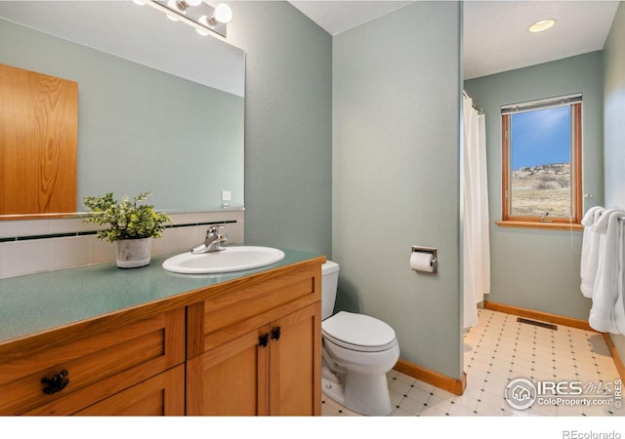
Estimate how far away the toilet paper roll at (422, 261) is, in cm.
175.1
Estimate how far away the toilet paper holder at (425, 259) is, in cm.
175.7
